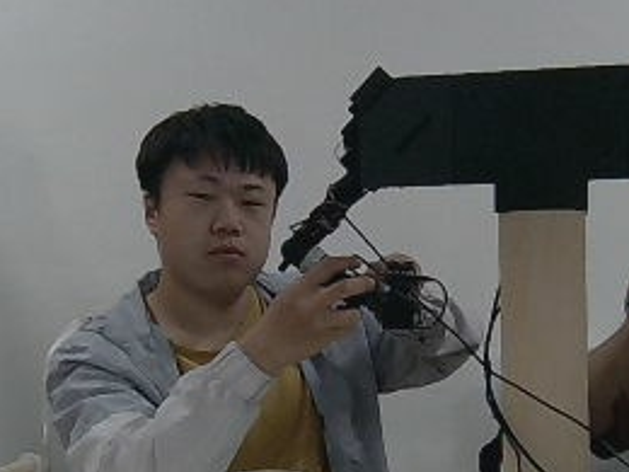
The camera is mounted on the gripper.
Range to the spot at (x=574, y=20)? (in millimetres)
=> about 2473 millimetres
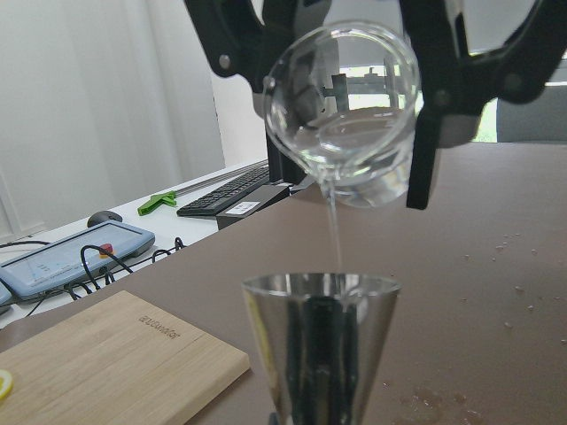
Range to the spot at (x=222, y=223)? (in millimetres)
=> about 941 millimetres
